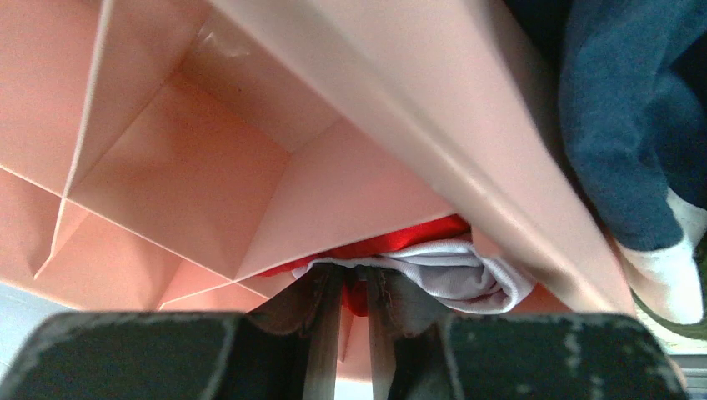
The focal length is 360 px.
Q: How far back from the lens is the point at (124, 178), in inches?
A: It's roughly 4.6 inches from the lens.
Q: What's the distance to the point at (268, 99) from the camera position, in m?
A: Depth: 0.143 metres.
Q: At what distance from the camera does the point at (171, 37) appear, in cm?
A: Around 10.0 centimetres.
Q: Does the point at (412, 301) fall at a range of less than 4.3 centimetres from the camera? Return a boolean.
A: False
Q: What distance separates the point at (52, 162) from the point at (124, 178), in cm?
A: approx 1.9 centimetres
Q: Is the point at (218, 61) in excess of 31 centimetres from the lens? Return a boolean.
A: False
